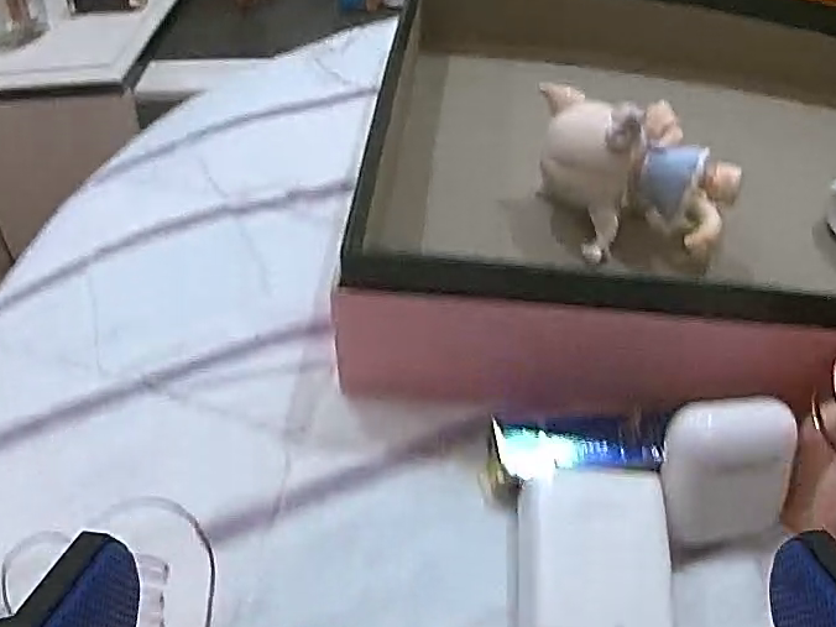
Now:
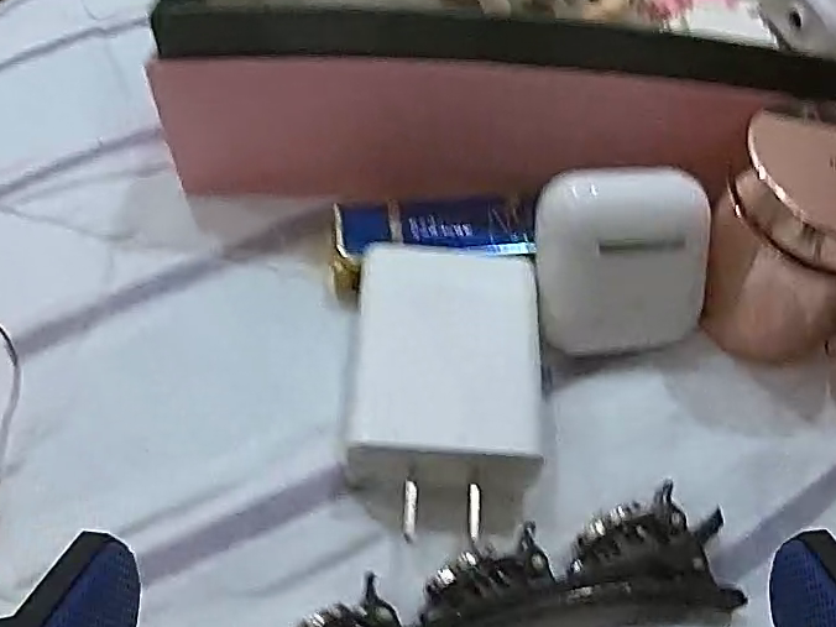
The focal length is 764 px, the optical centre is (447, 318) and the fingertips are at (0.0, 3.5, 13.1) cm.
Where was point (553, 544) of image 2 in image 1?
out of view
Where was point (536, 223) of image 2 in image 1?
[662, 445]
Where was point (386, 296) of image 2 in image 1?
[551, 511]
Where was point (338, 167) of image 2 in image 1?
[488, 383]
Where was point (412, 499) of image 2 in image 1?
out of view
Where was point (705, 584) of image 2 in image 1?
out of view
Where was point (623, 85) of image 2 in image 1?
[732, 328]
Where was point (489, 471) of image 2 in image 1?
out of view
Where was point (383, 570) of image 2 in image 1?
out of view
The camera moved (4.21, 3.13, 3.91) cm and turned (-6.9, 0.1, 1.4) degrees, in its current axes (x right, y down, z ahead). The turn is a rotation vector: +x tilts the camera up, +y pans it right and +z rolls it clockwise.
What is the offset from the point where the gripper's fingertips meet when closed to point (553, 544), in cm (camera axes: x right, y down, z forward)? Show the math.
Same point in image 1: out of view, so can't triangulate
Estimated depth: about 15.4 cm
Right of the camera: about 2.2 cm
Down from the camera: about 4.7 cm
Offset = (right, down, depth) - fingertips = (2.2, 4.7, 15.4) - (0.0, 3.5, 13.1) = (2.2, 1.2, 2.3) cm
Would closing now pinch that exact spot? no
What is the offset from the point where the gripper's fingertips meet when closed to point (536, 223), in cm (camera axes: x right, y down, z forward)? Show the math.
Same point in image 1: (662, 445)
Lens distortion: too large to triangulate
Estimated depth: about 17.4 cm
Right of the camera = (x - centre x) * depth / focal length = (536 - 447) * 17.4 / 764 = 2.0 cm
Down from the camera = (y - centre y) * depth / focal length = (223 - 318) * 17.4 / 764 = -2.2 cm
Offset = (right, down, depth) - fingertips = (2.0, -2.2, 17.4) - (0.0, 3.5, 13.1) = (2.0, -5.7, 4.3) cm
Would closing now pinch that exact spot? no
